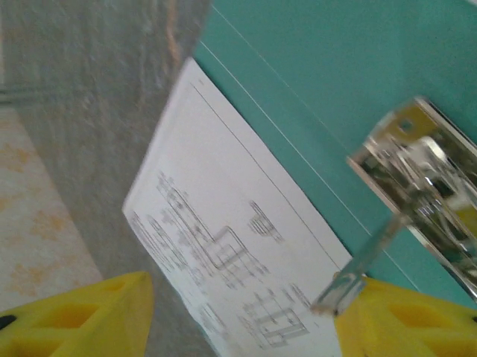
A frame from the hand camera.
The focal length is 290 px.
Operator: Before grasping the metal clip near [417, 167], should you move the gripper right? Return a boolean.
Robot: True
Operator: Project the fingertip-to-metal clip near [417, 167] vector onto the approach axis: how long is it?
Robot: 30 mm.
Operator: Looking through the wrist camera, do I go up or down to face the metal clip near [417, 167] head-on?
Robot: Up.
